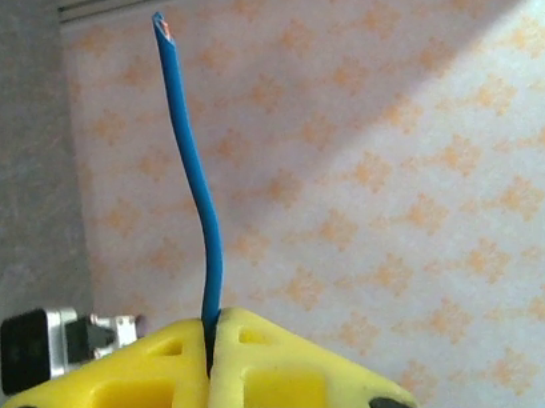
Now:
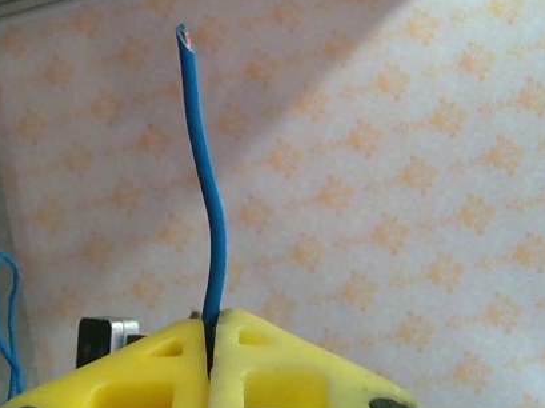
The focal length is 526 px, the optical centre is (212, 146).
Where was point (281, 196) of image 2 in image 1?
[367, 212]
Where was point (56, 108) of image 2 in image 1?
[135, 110]
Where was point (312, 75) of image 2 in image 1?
[405, 85]
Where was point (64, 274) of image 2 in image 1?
[134, 279]
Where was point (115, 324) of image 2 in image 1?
moved
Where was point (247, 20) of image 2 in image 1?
[336, 26]
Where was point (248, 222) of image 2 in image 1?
[330, 237]
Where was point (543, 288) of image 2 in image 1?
out of view
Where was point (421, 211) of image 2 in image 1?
[524, 237]
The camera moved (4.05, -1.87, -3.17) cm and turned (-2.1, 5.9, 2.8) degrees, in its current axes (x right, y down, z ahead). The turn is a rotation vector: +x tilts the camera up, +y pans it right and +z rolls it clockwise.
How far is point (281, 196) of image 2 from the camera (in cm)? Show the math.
In image 1: (367, 212)
Lens distortion: small
Corrected for the turn = (367, 212) rotated by (2.1, -5.9, -2.8) degrees = (312, 185)
Disparity in x = 312 - 281 = 31 px
Pixels from centre = 312 - 212 = 100 px
Depth = (focal length * move right - pixels from centre * move ahead) / disparity = (526 * 4.05 - 100 * (-3.17)) / 31 = (2130.3 - (-317)) / 31 = 2447.3 / 31 = 78.9 cm
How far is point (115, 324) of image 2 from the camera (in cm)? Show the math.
In image 1: it moved, so can't triangulate
Estimated depth ~ 33.7 cm
